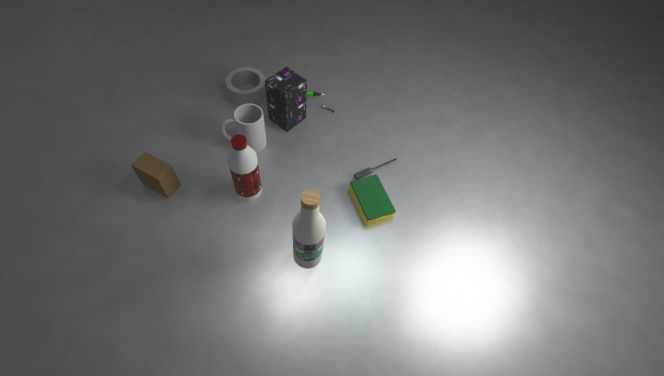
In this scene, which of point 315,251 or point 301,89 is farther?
point 301,89

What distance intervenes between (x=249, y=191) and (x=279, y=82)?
0.269 m

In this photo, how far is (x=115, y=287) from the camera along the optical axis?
0.712 m

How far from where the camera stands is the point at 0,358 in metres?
0.633

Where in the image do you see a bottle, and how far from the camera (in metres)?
[308, 231], 0.633 metres

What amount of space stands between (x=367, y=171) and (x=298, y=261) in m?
0.281

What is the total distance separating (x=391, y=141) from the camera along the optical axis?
3.168 ft

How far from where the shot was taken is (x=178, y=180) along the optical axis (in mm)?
829

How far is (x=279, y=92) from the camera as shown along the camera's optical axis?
862mm

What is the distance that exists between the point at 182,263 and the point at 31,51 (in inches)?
32.67

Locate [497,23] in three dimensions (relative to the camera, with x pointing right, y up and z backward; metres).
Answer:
(0.581, 0.575, -1.300)

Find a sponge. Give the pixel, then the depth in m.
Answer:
(371, 200), 0.822 m

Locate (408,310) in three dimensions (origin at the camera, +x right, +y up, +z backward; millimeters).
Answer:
(150, -241, -728)

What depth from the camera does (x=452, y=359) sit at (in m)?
0.685

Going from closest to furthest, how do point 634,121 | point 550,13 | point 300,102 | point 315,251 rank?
point 315,251
point 300,102
point 634,121
point 550,13

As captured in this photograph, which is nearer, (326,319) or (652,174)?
(326,319)

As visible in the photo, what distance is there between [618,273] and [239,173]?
2.753ft

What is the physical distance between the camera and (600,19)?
1366 mm

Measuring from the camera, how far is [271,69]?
1.084 meters
